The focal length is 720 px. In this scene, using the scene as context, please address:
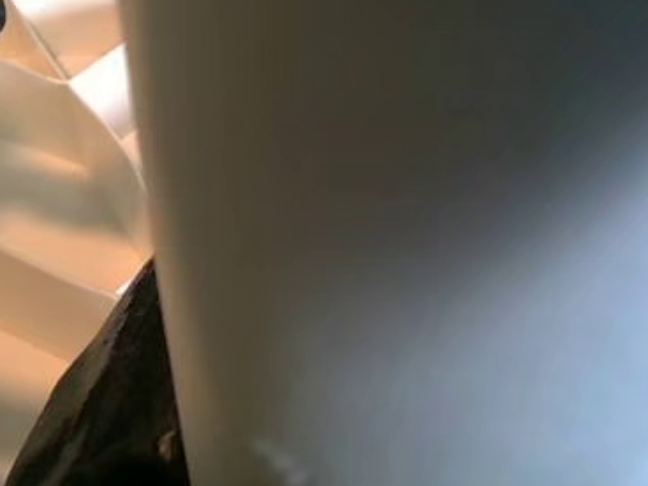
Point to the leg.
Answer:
(502,141)

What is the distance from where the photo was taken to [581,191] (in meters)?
0.050

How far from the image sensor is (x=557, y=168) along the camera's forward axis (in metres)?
0.049

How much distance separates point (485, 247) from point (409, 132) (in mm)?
11

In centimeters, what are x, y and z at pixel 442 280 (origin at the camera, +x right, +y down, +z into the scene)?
(0.9, 0.3, 5.4)

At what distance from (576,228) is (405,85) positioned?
16 millimetres

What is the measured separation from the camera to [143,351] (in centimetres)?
6.8

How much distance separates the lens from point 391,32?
0.147 ft

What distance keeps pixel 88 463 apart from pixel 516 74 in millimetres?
46

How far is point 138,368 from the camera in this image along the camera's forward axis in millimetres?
66

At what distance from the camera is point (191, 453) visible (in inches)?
2.50

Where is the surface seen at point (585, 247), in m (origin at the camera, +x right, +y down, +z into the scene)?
(0.019, 0.000, 0.052)

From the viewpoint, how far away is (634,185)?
0.050 m

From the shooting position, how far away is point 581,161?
0.160 feet
